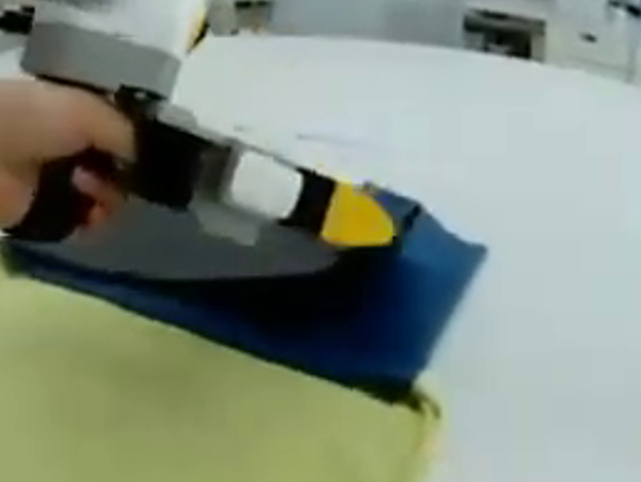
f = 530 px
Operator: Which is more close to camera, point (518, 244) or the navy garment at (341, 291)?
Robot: the navy garment at (341, 291)
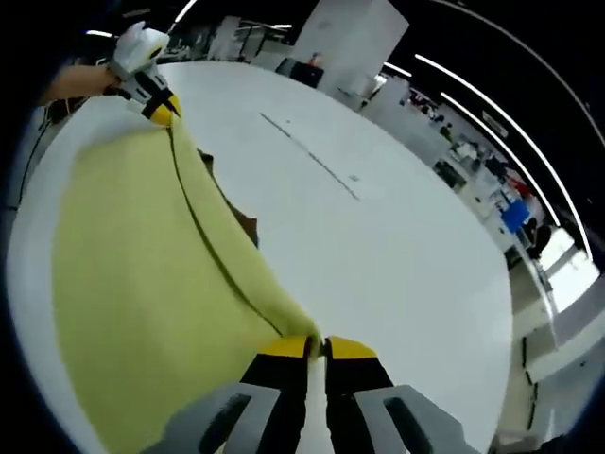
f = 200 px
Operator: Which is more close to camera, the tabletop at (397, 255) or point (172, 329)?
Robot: point (172, 329)
